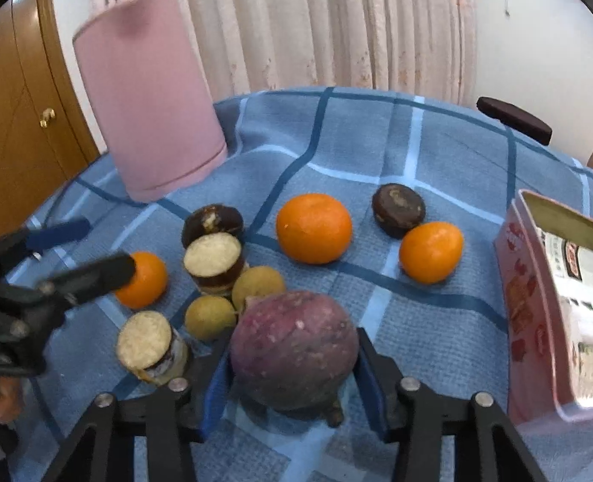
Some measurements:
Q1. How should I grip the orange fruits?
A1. Hold them gently around the sides so they don't get squashed or roll away.

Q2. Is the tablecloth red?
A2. No, it's blue.

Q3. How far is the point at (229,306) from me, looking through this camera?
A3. Its depth is about 13.0 centimetres.

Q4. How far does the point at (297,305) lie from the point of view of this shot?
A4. Somewhere near 9.0 centimetres.

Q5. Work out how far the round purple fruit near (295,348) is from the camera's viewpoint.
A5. Looks like 8.0 centimetres.

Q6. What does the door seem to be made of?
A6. The door seems to be made of wood.

